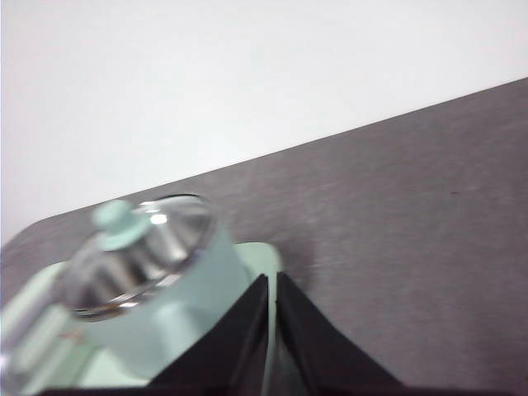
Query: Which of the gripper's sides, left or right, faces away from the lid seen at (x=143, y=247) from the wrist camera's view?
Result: right
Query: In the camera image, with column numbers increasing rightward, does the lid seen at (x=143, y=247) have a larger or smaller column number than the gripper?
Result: smaller
